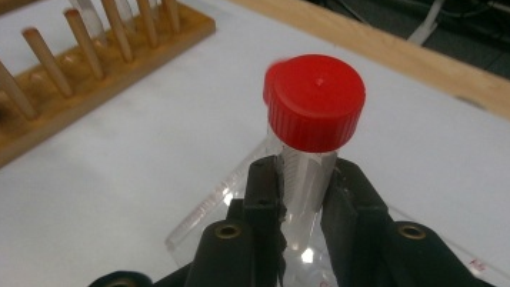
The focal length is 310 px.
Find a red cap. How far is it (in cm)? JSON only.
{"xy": [315, 92], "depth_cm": 5.6}
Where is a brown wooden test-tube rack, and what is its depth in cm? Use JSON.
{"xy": [20, 113], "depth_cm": 23.8}
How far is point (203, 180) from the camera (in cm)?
23.2
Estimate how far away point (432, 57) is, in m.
0.368
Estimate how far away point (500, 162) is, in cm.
25.7
